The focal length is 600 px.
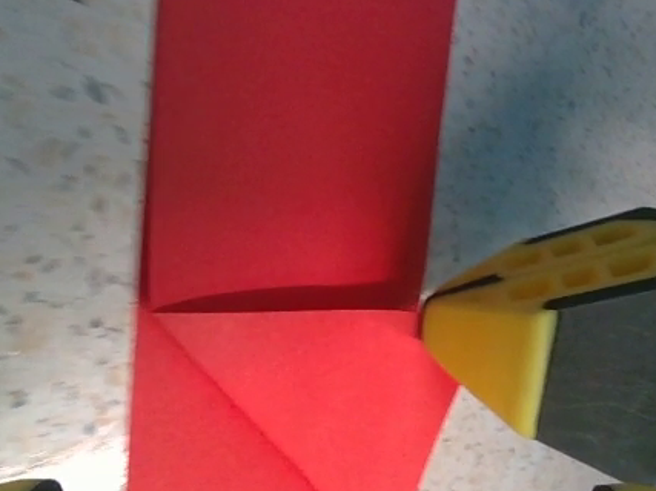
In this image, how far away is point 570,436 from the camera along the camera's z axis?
0.142m

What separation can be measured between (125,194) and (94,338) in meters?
0.030

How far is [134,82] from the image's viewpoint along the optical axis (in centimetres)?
12.0

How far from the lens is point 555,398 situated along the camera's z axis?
140 mm

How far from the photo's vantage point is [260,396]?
15.3cm

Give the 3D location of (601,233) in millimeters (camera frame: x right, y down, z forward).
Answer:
(75, -3, 165)

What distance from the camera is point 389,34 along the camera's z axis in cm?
16.7

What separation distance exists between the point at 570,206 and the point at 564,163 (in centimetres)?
2.0

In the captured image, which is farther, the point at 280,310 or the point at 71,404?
the point at 280,310

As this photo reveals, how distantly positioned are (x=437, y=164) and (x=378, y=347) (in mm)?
59

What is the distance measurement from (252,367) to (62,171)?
0.066 metres

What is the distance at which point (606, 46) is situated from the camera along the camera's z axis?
0.832 ft

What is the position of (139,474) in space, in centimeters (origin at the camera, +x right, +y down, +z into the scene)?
(-4.3, 5.2, 13.2)

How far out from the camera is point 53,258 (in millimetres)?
113

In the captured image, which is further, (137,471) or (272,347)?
(272,347)

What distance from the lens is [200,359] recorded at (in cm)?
13.9
